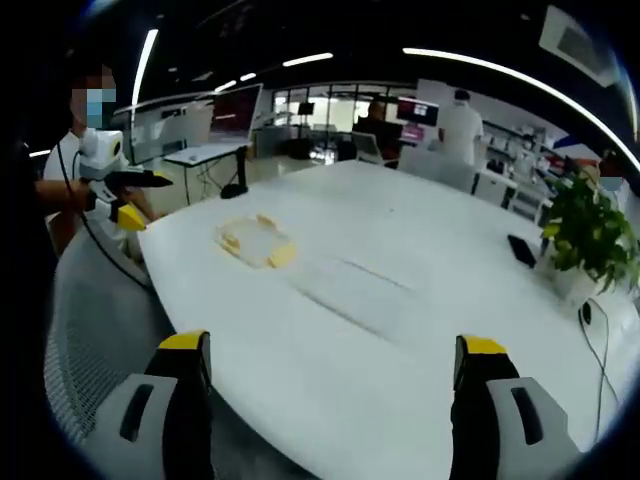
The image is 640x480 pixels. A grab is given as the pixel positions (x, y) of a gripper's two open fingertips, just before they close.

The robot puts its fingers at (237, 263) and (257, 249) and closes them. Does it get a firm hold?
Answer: No

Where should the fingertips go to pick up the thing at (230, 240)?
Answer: [[224, 256], [243, 243]]

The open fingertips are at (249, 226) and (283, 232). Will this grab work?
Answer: Yes

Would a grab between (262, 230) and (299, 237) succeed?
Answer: No

